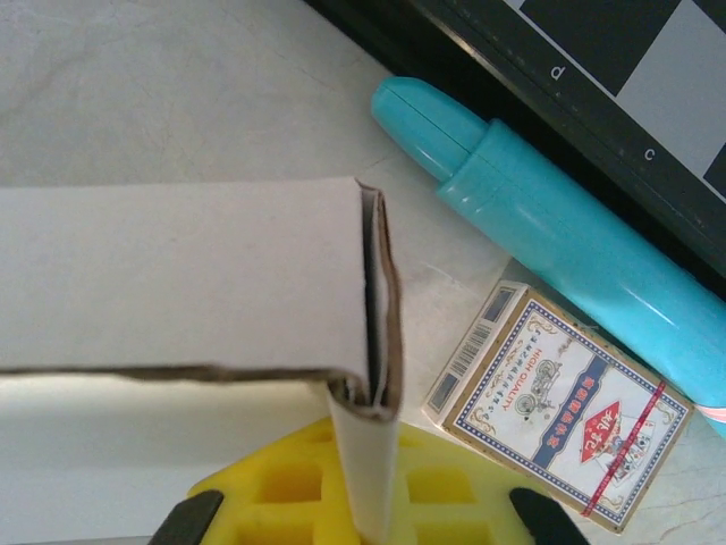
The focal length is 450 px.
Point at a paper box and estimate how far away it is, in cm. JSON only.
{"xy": [533, 391], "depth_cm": 15.9}
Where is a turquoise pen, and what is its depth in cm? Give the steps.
Pixel: (495, 178)
Opposite edges: (540, 276), (600, 204)
Size in pixels = √((600 - 540)² + (276 - 204)²) = 94 px
True size ≈ 3.0 cm
Depth = focal length · true size / size in pixels = 450 · 3.0 / 94 = 14.4 cm
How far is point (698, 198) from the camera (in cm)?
14.0
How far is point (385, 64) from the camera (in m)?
0.159
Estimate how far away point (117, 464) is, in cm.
14.4
